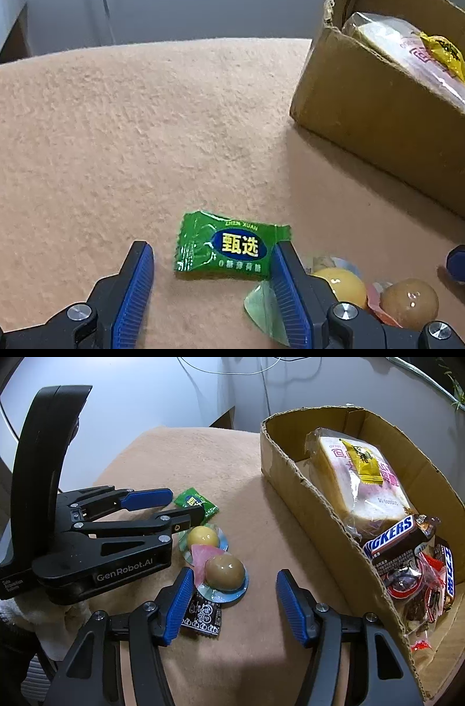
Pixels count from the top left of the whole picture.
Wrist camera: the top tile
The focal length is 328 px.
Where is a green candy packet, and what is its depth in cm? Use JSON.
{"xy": [233, 249], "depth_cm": 11.9}
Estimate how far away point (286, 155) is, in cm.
15.9
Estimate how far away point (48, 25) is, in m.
0.546
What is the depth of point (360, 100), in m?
0.133
